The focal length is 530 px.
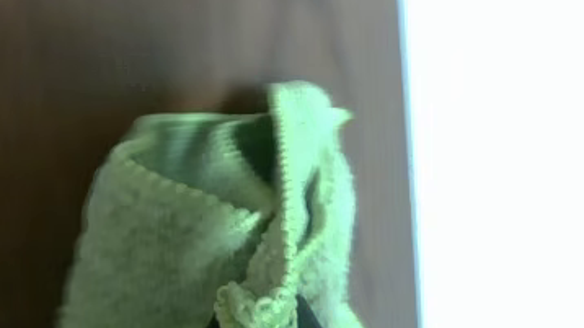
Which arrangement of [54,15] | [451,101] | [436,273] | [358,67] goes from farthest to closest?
[436,273]
[451,101]
[358,67]
[54,15]

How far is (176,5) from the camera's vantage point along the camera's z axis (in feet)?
0.489

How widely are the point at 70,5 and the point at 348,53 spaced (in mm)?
141

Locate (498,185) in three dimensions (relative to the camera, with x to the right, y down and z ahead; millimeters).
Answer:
(119, 12, 316)

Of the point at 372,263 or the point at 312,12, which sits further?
the point at 372,263

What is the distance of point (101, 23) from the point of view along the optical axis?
0.129 m

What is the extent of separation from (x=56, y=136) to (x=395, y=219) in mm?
219

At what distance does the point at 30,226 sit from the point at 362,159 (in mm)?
172

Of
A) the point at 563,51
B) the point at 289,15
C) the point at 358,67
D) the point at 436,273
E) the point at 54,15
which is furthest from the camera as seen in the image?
the point at 436,273

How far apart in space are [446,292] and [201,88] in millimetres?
254

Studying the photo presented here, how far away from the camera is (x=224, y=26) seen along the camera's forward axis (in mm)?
167

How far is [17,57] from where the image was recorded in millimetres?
112

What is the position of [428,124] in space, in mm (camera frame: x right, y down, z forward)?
(79, -23, 315)

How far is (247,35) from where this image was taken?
0.582 feet

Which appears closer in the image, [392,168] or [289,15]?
[289,15]

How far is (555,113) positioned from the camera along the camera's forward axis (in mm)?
291

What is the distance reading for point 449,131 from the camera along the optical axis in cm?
31.3

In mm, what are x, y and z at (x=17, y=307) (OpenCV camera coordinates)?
(-63, 33, 119)

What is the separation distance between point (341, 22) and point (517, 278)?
0.204 m

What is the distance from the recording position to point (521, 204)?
1.038 ft

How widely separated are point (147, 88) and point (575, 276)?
0.932 ft

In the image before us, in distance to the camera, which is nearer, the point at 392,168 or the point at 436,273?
the point at 392,168

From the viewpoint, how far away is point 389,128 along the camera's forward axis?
28.6cm
